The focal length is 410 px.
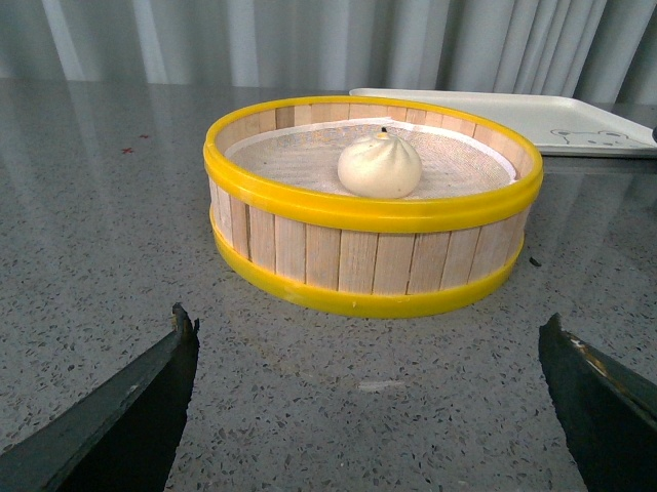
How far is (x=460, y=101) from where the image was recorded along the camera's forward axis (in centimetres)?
68.0

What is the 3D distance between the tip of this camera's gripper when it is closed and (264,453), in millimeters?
76

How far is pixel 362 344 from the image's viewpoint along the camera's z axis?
0.647 feet

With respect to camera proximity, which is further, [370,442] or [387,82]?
[387,82]

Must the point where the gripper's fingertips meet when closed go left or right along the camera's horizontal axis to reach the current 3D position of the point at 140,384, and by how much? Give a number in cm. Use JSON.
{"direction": "left", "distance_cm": 4.3}

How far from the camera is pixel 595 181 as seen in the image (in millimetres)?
400

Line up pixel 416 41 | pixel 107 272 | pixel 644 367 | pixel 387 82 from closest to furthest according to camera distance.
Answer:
pixel 644 367 < pixel 107 272 < pixel 416 41 < pixel 387 82

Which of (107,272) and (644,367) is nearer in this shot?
(644,367)

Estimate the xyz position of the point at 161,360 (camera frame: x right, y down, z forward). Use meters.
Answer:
(-0.033, 0.022, 0.082)

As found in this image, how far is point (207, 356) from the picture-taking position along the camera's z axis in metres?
0.186

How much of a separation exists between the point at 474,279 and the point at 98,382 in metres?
0.185

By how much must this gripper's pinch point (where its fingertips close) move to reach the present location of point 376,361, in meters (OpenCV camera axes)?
(0.013, 0.029, 0.086)

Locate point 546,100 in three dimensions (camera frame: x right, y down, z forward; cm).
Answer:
(37.5, -26.0, 69.7)

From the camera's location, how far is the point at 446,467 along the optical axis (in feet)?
0.477

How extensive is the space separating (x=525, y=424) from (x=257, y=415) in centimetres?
10.6

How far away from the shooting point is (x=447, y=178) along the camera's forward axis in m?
0.308

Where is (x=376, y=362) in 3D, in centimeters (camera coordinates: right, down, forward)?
(2.2, 5.1, 18.7)

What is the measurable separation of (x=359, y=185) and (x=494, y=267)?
3.89 inches

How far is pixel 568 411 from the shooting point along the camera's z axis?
3.49 inches

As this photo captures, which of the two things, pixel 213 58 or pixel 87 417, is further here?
pixel 213 58

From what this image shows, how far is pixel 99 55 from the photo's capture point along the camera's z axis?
2.235ft

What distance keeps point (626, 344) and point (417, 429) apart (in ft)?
0.415

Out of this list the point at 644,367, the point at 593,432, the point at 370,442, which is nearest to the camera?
the point at 593,432

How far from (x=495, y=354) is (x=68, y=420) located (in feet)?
0.586

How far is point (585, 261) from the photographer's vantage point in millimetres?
270

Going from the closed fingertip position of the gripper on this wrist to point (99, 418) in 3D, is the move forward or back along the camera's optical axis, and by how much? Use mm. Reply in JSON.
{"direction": "back", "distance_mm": 35}

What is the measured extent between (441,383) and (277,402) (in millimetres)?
71
